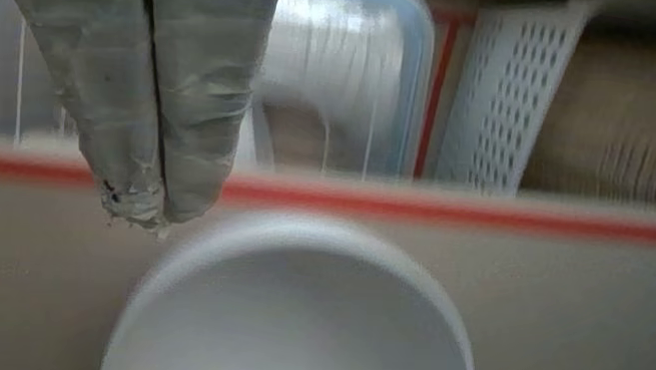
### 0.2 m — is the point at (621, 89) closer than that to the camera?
nope

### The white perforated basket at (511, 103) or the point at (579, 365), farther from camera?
white perforated basket at (511, 103)

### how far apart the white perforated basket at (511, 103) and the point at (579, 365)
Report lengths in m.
0.295

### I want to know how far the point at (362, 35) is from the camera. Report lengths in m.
0.437

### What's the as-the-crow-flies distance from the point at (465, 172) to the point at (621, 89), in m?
0.172

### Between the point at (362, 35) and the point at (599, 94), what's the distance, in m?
0.172

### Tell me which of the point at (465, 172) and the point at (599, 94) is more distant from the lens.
point at (465, 172)

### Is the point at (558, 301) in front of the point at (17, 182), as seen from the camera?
nope

